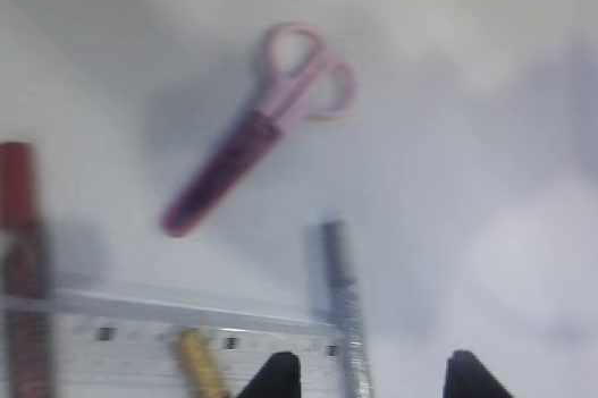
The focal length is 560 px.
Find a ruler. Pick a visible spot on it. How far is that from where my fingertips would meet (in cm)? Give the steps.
Where the fingertips would meet: pixel (374, 390), depth ~ 12.0 cm
Ruler: pixel (109, 341), depth ~ 22.7 cm
Forward = object depth - fingertip depth = 22.7 - 12.0 = 10.7 cm
Right of the fingertips ~ -10.5 cm
Down from the fingertips ~ 0.8 cm
Distance = sqrt(forward**2 + right**2 + down**2) = sqrt(10.7**2 + (-10.5)**2 + 0.8**2) = 15.0 cm
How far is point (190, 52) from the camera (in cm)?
25.7
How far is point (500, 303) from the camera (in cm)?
33.4
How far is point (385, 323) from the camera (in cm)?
29.4
